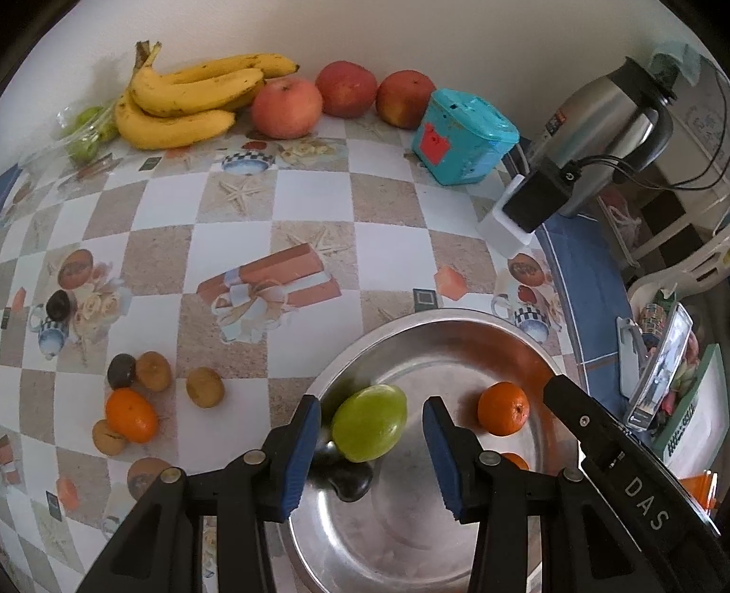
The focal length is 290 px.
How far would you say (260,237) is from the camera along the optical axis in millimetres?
214

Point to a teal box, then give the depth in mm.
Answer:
[463, 139], 232 mm

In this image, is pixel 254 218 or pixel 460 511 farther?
pixel 254 218

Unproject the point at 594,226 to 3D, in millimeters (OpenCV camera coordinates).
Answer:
(385, -131, 370)

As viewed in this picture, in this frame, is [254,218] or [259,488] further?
[254,218]

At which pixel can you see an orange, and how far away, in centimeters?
[131, 415], 11.8 centimeters

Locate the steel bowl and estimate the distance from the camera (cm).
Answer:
[463,323], 18.9 cm

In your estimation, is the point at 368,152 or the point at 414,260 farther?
the point at 368,152

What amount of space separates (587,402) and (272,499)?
137 millimetres

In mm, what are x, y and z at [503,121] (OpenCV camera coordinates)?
(136, -180, 230)

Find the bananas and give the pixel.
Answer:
[189,101]

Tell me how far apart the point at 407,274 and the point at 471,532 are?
0.21 metres

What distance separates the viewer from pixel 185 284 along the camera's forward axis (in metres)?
0.19

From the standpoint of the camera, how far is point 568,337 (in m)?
0.25

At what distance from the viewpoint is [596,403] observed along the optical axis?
0.317 feet

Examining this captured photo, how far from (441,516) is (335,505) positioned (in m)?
0.08

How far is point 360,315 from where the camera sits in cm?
20.8

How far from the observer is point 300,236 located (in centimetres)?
22.2

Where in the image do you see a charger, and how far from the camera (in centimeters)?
(537, 200), 21.7 centimeters

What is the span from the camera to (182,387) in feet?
0.53

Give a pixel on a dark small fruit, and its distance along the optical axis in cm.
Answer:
[350,484], 14.2 cm

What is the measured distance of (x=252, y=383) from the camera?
0.566 feet

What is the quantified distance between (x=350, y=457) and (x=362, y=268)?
0.445 ft
